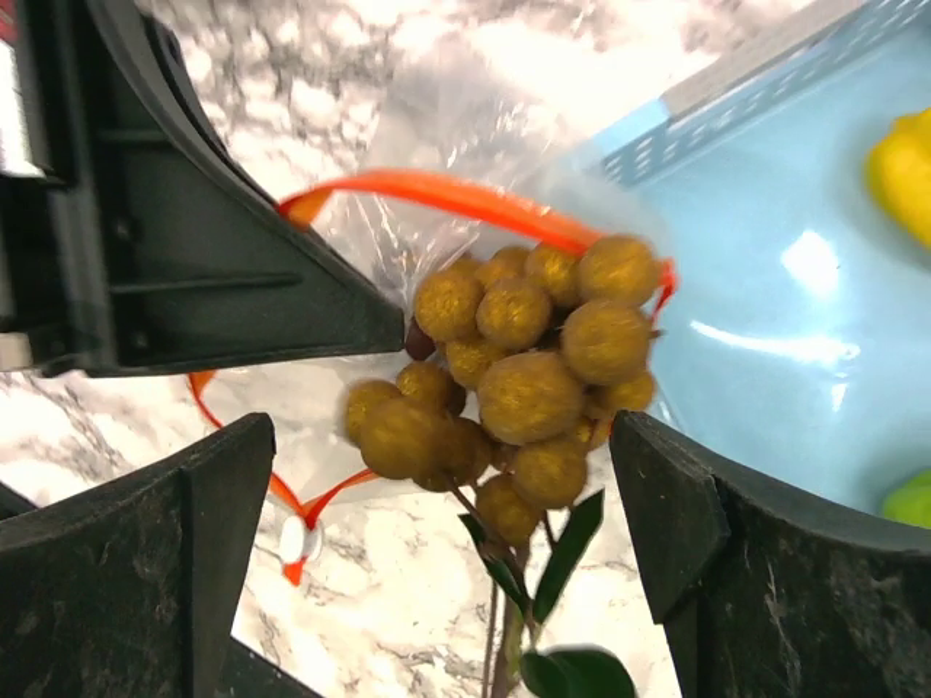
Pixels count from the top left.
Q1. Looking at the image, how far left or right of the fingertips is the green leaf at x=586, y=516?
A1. right: 43 millimetres

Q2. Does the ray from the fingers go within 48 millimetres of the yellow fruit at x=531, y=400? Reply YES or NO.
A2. YES

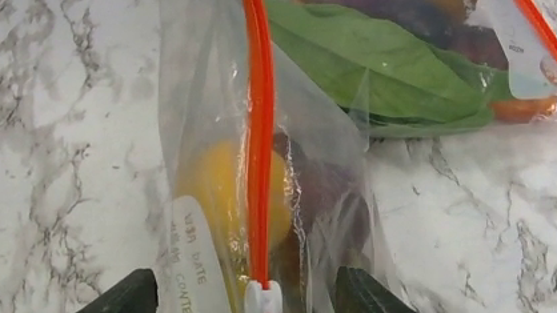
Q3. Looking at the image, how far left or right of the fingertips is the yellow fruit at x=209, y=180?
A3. left: 16 millimetres

